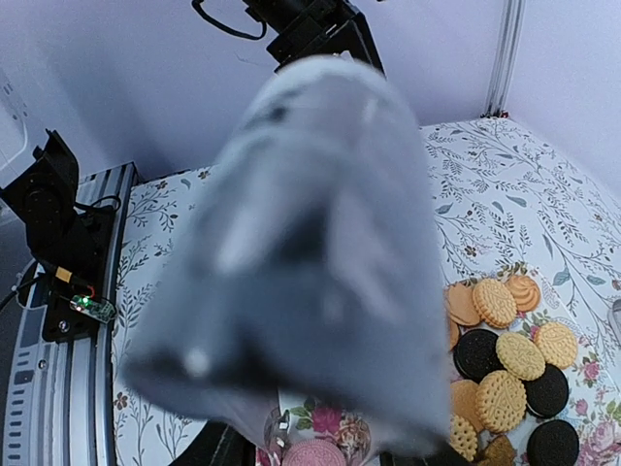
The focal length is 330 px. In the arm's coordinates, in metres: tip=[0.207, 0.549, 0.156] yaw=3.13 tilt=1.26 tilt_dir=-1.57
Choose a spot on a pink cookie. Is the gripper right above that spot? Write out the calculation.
Pink cookie: pixel (309, 451)
Spot straight below the gripper: (322, 456)
Gap right in the image ≈ -0.009 m
Gap up in the image ≈ 0.004 m
Image right, in the arm's axes = (cos(yaw), sin(yaw)) = (cos(3.13), sin(3.13)) = (-1.000, 0.012)
Image up, in the arm's axes = (-sin(yaw), cos(yaw)) = (-0.012, -1.000)
Move = gap right * image right + gap up * image up = -0.009 * (-1.000, 0.012) + 0.004 * (-0.012, -1.000) = (0.009, -0.004) m
Goal = tip + move = (0.207, 0.549) + (0.009, -0.004) = (0.216, 0.545) m
Length of the move = sqrt(0.009^2 + (-0.004)^2) = 0.010 m
Lined up (within 0.02 m)? 0.010 < 0.02, so yes
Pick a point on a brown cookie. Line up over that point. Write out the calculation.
Brown cookie: pixel (460, 306)
Spot straight below the gripper: (322, 456)
Gap right in the image ≈ 0.119 m
Gap up in the image ≈ 0.108 m
Image right, in the arm's axes = (cos(yaw), sin(yaw)) = (cos(3.13), sin(3.13)) = (-1.000, 0.012)
Image up, in the arm's axes = (-sin(yaw), cos(yaw)) = (-0.012, -1.000)
Move = gap right * image right + gap up * image up = 0.119 * (-1.000, 0.012) + 0.108 * (-0.012, -1.000) = (-0.120, -0.107) m
Goal = tip + move = (0.207, 0.549) + (-0.120, -0.107) = (0.087, 0.442) m
Length of the move = sqrt((-0.120)^2 + (-0.107)^2) = 0.161 m
Already lined up (within 0.02 m)? 0.161 >= 0.02, so no
